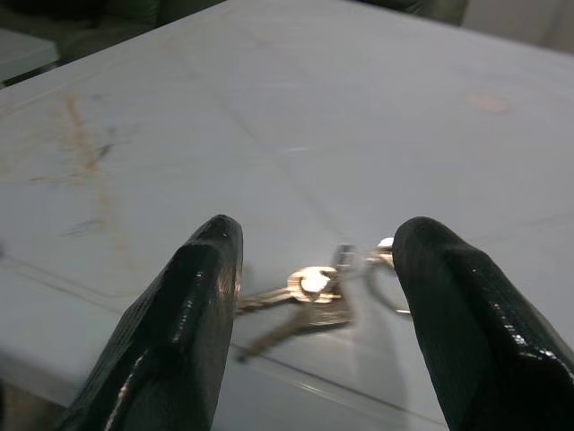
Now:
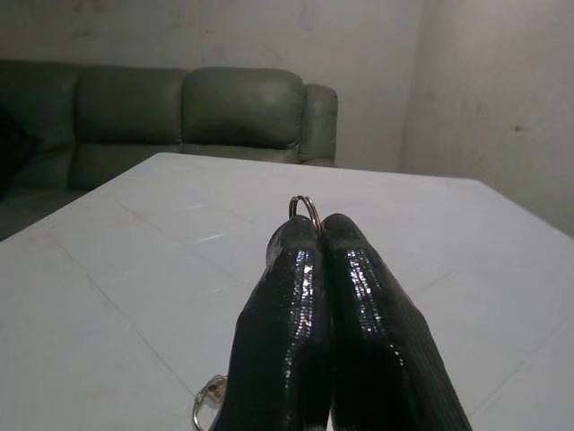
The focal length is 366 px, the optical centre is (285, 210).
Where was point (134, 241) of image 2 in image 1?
[264, 69]
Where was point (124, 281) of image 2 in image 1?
[262, 109]
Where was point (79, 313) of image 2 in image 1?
[219, 134]
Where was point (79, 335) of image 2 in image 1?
[224, 157]
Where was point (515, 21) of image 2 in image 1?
out of view
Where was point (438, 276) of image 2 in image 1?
out of view
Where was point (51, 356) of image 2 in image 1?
[198, 173]
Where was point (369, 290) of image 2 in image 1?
on the gripper
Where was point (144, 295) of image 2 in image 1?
[290, 130]
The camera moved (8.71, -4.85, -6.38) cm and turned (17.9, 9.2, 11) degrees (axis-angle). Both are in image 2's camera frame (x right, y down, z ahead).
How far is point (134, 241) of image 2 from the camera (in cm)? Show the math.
Same point in image 1: (264, 69)
Lens distortion: small
Corrected for the turn = (264, 69) rotated by (-17.9, -9.2, -11) degrees = (192, 199)
Shift in x = 192 - 134 = 58 px
Pixels from centre = 192 - 285 = -93 px
Depth = (focal length * move right - pixels from centre * move ahead) / shift = (366 * 8.71 - (-93) * (-6.38)) / 58 = (3187.86 - 593.34) / 58 = 2594.52 / 58 = 44.7 cm
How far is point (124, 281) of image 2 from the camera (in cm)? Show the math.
Same point in image 1: (262, 109)
Lens distortion: small
Corrected for the turn = (262, 109) rotated by (-17.9, -9.2, -11) degrees = (196, 236)
Shift in x = 196 - 124 = 72 px
Pixels from centre = 196 - 285 = -89 px
Depth = (focal length * move right - pixels from centre * move ahead) / shift = (366 * 8.71 - (-89) * (-6.38)) / 72 = (3187.86 - 567.82) / 72 = 2620.04 / 72 = 36.4 cm
